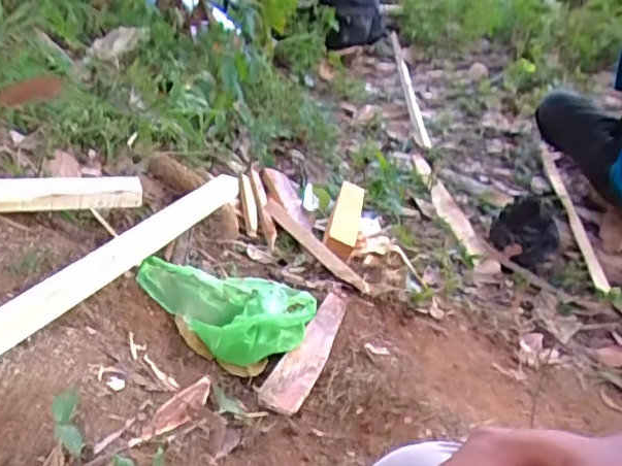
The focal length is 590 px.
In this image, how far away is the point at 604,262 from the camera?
1549 millimetres

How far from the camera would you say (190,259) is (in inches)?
36.28

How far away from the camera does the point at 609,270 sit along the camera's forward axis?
1.535m

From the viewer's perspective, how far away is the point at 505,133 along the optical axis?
2.180 metres

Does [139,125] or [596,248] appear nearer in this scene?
[139,125]

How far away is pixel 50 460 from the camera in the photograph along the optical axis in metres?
0.510

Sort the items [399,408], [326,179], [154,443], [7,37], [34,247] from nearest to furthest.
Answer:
[154,443], [34,247], [399,408], [7,37], [326,179]

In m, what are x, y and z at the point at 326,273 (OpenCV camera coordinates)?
(0.027, 0.074, 1.082)

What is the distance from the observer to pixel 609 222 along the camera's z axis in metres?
1.593

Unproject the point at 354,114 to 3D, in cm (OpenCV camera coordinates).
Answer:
(16.6, -45.7, 231.0)

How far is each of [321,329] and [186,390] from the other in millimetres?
266

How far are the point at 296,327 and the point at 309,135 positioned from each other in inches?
42.05

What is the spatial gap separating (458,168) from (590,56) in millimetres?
1006

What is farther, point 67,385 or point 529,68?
point 529,68

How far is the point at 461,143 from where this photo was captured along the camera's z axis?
6.914ft

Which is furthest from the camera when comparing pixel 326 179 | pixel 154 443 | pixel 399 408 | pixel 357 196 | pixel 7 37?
pixel 326 179

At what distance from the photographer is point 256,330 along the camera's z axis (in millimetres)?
787

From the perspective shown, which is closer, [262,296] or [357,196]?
[262,296]

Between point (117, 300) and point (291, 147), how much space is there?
100.8 cm

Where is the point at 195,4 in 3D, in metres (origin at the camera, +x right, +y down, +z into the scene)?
(-0.409, -0.809, 2.082)

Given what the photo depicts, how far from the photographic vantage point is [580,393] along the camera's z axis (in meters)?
1.130

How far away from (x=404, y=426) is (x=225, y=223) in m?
0.439

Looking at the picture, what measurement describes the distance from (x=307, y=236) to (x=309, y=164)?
58.8 centimetres
